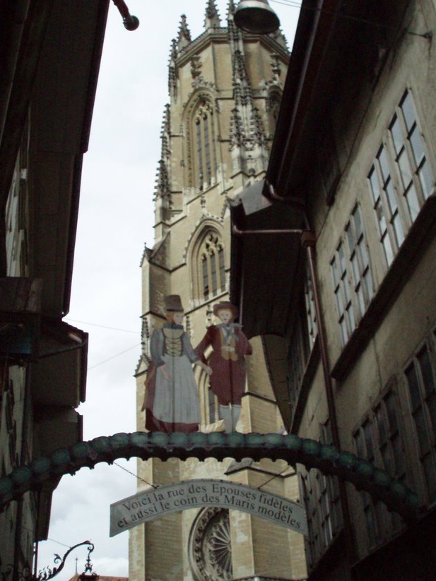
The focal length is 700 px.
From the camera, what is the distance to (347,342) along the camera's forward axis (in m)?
8.97

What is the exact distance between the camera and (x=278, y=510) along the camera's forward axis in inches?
329

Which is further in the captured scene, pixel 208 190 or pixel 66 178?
pixel 208 190

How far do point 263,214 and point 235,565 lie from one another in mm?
23875

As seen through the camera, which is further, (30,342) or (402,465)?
(30,342)

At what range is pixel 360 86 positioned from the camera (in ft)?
28.8

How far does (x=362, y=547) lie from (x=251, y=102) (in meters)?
46.1

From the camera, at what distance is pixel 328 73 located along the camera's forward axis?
9.35 metres

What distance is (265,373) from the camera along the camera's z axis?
1487 inches

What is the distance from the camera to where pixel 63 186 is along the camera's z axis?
44.4 feet

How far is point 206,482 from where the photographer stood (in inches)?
326

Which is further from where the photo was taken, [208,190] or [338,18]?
[208,190]

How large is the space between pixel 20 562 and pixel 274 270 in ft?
29.9

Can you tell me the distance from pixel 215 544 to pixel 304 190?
93.6 ft

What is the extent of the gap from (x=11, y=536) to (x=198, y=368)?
26507 millimetres

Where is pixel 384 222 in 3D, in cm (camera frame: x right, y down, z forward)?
(191, -79, 806)

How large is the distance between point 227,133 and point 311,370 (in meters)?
42.6

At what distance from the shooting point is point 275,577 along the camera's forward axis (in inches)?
1235

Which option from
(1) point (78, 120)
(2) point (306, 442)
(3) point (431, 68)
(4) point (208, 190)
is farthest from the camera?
(4) point (208, 190)

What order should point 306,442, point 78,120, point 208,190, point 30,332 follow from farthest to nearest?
point 208,190
point 78,120
point 30,332
point 306,442

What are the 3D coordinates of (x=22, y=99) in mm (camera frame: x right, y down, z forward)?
(-1214, -1183, 4310)

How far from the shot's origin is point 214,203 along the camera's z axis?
48.1 metres

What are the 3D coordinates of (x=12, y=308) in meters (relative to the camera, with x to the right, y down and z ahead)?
(-2.68, 0.24, 9.12)
